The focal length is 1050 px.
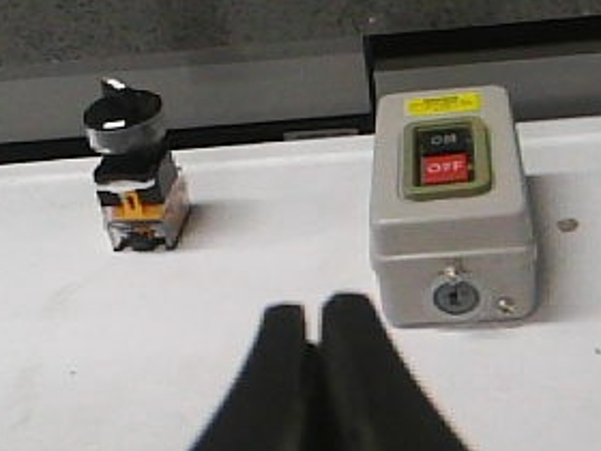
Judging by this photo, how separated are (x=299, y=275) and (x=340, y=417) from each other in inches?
13.87

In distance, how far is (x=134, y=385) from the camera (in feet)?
1.319

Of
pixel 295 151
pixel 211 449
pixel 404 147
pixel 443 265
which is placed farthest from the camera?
pixel 295 151

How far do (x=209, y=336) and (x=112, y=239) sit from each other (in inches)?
3.12

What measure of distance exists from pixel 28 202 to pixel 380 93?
0.598 feet

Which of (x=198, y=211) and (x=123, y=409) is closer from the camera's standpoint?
(x=123, y=409)

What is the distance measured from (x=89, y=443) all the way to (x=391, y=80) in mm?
235

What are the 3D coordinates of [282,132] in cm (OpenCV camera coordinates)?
(-0.9, -4.8, 54.4)

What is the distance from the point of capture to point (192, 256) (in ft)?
1.526

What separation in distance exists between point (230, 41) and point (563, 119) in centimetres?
16.7

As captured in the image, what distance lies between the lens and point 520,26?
498 mm

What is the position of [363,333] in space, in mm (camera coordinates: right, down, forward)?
(6, 10, 104)

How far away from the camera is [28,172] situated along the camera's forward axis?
0.549 m

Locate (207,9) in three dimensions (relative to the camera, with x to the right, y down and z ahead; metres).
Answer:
(-0.044, -0.102, 0.493)

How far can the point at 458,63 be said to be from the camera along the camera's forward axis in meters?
0.511

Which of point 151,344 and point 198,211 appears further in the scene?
point 198,211

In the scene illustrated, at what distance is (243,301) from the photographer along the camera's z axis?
0.434m

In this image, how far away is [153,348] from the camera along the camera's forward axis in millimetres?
418

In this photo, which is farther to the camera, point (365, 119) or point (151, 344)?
point (365, 119)

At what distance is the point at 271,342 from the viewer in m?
0.102

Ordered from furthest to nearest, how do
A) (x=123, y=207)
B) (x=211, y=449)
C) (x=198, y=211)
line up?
(x=198, y=211) > (x=123, y=207) > (x=211, y=449)

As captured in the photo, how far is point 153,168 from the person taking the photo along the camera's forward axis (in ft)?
1.476

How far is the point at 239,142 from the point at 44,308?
147mm
